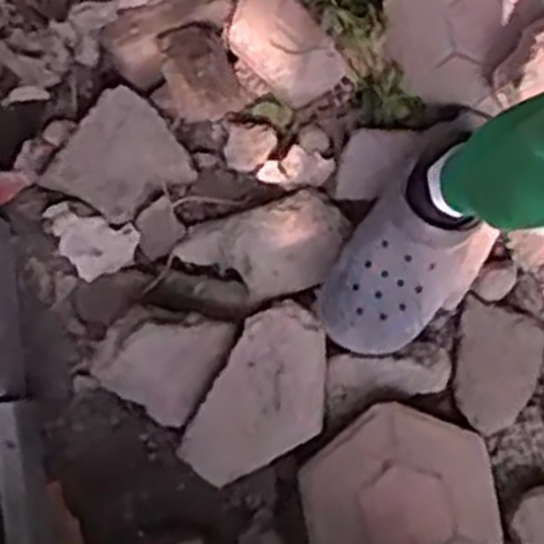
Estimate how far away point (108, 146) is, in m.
1.140
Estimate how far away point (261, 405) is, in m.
0.999
